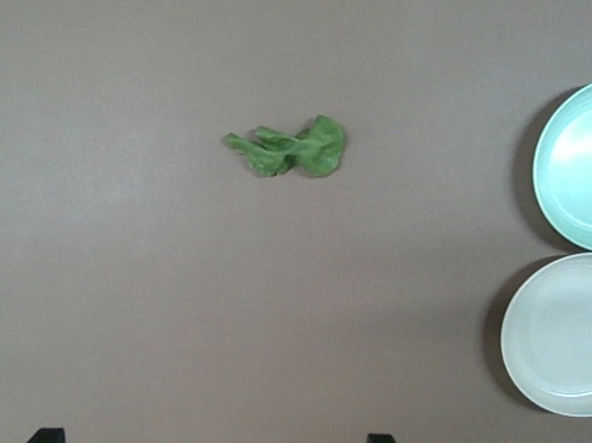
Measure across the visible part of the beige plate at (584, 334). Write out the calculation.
Real size ≈ 19.7 cm
Edges: (582, 254), (582, 417)
Apparent size = 417 - 254 = 163 px
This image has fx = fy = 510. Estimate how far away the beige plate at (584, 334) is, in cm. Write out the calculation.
Depth = focal length * real size / apparent size = 510 * 19.7 / 163 = 61.6 cm
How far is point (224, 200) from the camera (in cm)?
61.4
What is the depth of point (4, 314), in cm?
64.3
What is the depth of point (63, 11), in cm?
59.4
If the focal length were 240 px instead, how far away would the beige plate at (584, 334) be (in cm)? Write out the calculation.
Depth = focal length * real size / apparent size = 240 * 19.7 / 163 = 29.0 cm
